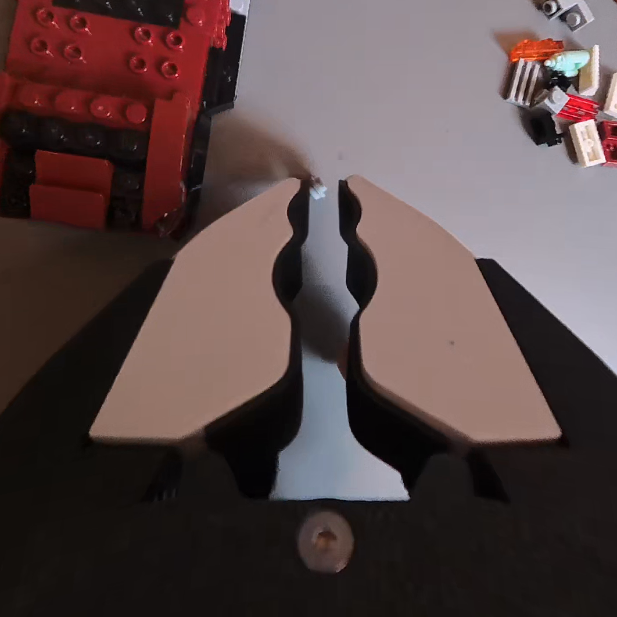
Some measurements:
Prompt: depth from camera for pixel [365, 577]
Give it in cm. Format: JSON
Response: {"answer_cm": 5.3}

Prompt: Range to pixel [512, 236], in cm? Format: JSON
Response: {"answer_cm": 16.1}

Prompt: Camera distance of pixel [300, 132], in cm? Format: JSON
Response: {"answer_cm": 14.7}

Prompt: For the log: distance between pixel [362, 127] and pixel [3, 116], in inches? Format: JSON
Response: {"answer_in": 4.0}

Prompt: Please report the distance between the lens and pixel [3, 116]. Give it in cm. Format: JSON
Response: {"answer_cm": 10.2}

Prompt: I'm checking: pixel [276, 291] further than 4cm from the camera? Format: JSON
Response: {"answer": true}

